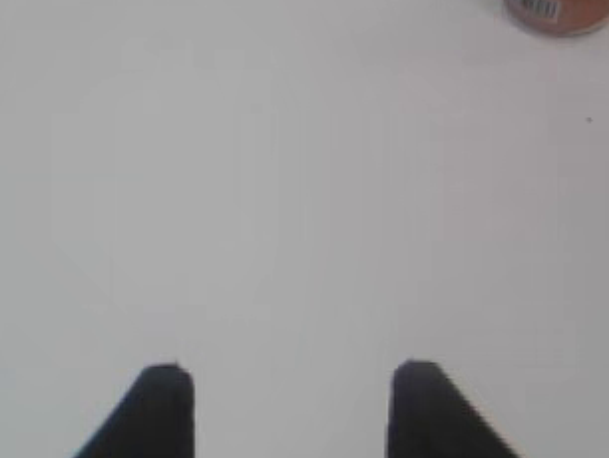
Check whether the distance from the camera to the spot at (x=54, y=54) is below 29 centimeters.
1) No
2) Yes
1
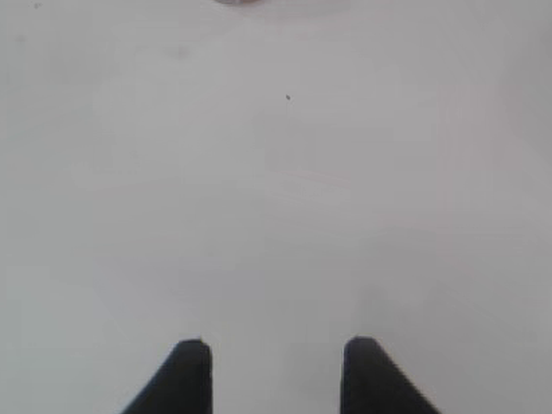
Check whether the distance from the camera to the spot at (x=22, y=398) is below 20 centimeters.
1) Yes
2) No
2
